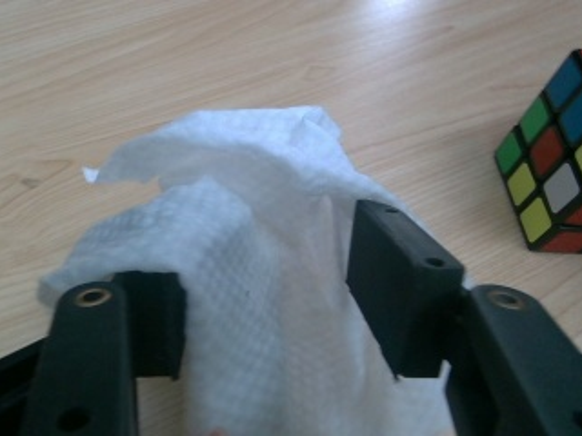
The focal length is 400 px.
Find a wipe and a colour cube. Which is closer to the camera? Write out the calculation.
Wipe: at (306, 364), depth: about 11.9 cm
Colour cube: at (561, 151), depth: about 14.8 cm
Depths: 11.9 < 14.8
Answer: wipe
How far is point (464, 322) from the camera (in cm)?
7.0
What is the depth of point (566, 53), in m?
0.235
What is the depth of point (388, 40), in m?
0.247
